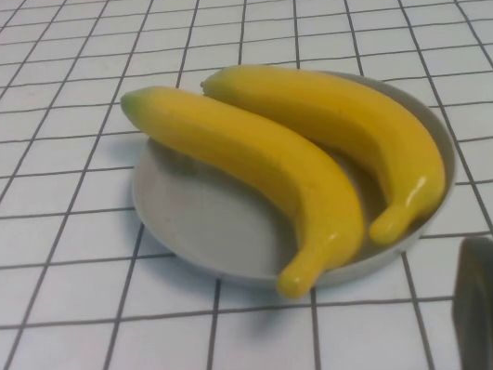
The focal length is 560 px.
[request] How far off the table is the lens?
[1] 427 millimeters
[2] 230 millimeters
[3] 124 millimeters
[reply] 2
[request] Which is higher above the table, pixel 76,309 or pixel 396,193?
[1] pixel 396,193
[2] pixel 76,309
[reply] 1
